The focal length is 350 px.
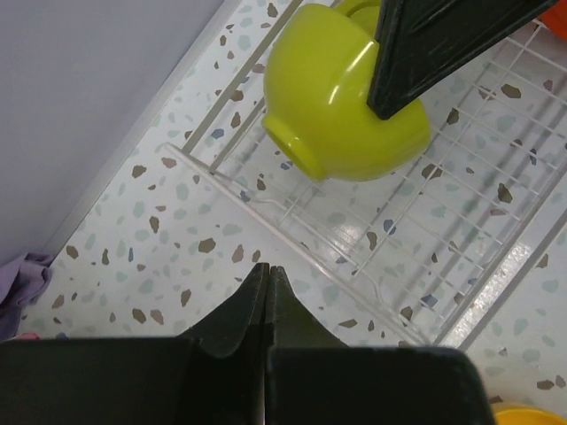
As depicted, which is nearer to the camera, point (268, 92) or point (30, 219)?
point (268, 92)

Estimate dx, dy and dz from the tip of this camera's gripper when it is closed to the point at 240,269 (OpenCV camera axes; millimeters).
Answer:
(-45, 34, 227)

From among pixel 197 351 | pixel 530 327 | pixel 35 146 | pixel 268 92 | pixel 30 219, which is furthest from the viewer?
pixel 30 219

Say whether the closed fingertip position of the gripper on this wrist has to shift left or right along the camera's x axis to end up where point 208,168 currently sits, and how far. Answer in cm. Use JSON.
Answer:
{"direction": "left", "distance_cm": 8.1}

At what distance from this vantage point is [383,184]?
35.8 centimetres

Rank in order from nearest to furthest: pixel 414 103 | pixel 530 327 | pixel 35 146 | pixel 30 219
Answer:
pixel 414 103 < pixel 530 327 < pixel 35 146 < pixel 30 219

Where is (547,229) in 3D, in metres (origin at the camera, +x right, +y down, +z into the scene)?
(0.245, 0.014, 0.325)

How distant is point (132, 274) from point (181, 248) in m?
0.067

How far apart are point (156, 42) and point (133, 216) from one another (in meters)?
0.200

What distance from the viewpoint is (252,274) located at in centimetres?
13.0

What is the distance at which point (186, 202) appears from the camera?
1.302 ft

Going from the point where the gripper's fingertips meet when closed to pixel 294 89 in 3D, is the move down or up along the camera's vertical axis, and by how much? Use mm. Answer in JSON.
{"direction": "up", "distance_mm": 88}

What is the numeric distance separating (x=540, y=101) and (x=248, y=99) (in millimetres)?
304

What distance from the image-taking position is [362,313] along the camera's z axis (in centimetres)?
34.6

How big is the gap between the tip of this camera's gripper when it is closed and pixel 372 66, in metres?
0.104

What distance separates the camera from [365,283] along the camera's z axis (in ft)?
1.147

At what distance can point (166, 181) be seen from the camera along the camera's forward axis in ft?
1.329

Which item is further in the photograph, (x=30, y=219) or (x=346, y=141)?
(x=30, y=219)

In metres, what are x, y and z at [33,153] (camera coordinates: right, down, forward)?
(-0.260, -0.063, 0.347)

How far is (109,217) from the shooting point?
41.3cm

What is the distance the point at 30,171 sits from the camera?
0.356 metres

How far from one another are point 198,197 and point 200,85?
0.136 m

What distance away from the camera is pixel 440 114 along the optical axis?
0.356 m

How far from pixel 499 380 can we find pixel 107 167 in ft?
1.579

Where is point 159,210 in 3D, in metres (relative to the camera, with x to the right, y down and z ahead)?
(-0.151, -0.006, 0.402)

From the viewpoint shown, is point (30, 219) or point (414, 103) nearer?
point (414, 103)

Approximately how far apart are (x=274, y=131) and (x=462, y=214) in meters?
0.237
